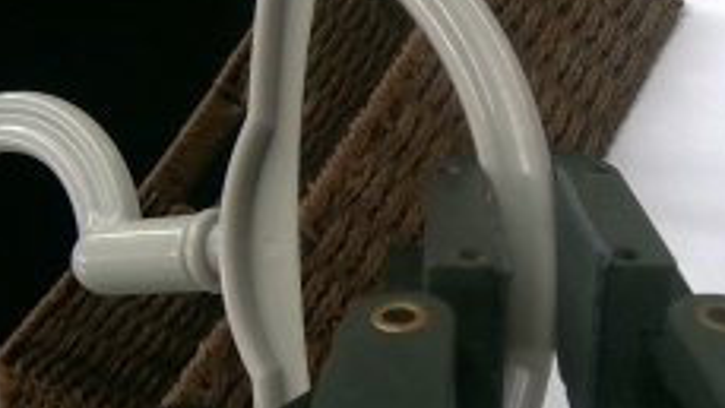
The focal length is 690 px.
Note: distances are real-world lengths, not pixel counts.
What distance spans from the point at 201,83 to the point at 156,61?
2.69 inches

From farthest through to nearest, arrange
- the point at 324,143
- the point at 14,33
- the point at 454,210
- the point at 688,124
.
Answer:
1. the point at 14,33
2. the point at 324,143
3. the point at 688,124
4. the point at 454,210

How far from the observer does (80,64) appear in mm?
997

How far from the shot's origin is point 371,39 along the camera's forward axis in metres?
0.537

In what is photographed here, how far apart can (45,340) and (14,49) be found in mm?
620

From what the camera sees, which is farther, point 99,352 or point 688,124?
point 99,352

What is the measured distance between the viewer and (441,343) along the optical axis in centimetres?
6.8

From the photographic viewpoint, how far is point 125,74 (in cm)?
102.1

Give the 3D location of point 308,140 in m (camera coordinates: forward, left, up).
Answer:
(0.526, 0.038, 0.048)

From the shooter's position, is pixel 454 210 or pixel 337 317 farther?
pixel 337 317

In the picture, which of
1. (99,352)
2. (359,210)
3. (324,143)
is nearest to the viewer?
(359,210)

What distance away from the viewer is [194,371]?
261 millimetres

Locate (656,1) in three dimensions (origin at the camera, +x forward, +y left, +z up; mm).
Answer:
(331, -150, 103)

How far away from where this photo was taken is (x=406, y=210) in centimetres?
28.7

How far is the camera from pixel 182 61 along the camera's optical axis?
104.4 centimetres

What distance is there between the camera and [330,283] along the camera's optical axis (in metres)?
0.278

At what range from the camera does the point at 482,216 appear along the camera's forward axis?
86mm

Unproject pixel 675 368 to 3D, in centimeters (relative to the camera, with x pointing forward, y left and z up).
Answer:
(6.6, -3.1, -1.7)

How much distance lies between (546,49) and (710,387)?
0.266 m

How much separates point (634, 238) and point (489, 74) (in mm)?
30

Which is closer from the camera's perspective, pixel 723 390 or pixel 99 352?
pixel 723 390

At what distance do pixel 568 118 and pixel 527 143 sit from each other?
23.9cm

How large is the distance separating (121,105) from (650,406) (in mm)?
1036
